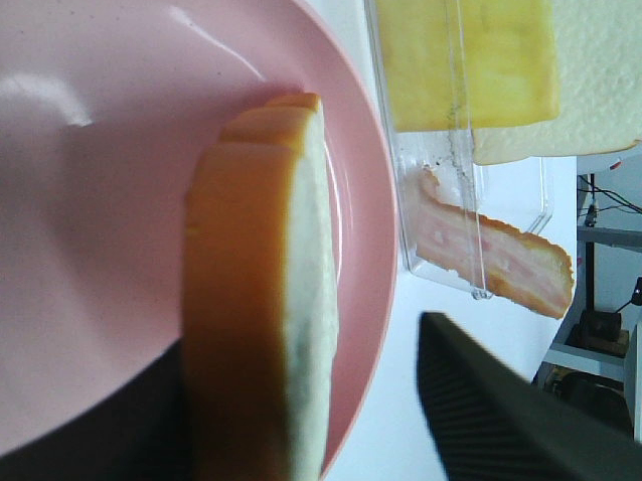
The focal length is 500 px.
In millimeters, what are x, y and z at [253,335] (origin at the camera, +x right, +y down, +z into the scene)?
(-11, 15, 80)

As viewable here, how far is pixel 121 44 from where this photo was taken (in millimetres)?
149

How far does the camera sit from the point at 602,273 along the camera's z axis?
373.7 cm

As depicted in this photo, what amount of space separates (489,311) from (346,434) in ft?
0.86

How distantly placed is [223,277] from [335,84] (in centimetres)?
13.9

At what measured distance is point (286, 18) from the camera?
17.3 cm

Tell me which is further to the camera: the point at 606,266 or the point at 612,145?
the point at 606,266

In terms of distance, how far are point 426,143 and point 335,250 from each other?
8.1 cm

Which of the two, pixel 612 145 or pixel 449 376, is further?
pixel 612 145

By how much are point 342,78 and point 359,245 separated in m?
0.08

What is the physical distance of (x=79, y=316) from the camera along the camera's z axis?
0.15 meters

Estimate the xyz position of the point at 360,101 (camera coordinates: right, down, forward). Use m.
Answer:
(0.016, -0.058, 0.203)

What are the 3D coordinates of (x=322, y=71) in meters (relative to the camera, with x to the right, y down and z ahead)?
(0.001, -0.067, 0.194)

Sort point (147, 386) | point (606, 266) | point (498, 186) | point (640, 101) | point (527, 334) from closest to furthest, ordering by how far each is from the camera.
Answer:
point (147, 386) < point (640, 101) < point (498, 186) < point (527, 334) < point (606, 266)

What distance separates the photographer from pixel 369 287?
0.24 metres

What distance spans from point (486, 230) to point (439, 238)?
3.0cm

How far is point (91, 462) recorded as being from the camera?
0.07 m

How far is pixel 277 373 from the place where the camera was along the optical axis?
0.268 ft

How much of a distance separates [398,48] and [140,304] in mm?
177

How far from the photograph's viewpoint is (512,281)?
0.863 feet

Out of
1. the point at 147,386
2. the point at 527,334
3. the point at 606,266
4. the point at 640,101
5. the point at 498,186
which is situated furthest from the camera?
the point at 606,266

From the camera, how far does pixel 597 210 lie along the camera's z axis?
3375 mm

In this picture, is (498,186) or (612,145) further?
(498,186)
